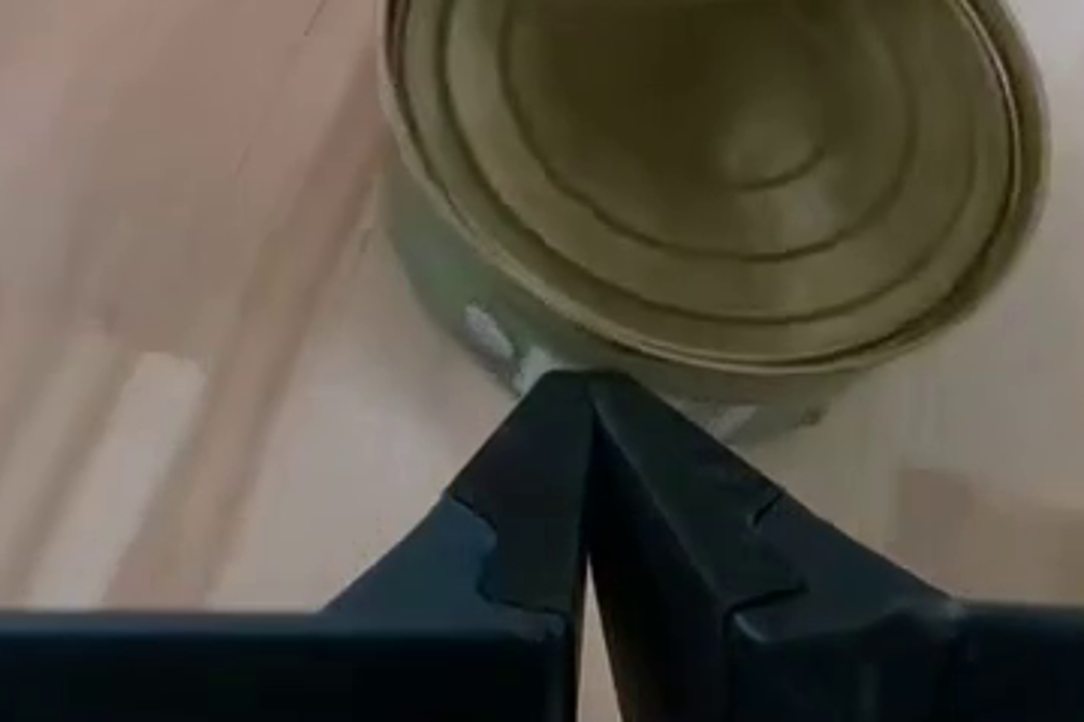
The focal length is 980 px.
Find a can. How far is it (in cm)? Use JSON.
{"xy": [715, 103], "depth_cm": 12.3}
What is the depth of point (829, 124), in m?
0.124
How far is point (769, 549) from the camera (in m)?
0.066
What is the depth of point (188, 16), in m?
0.154
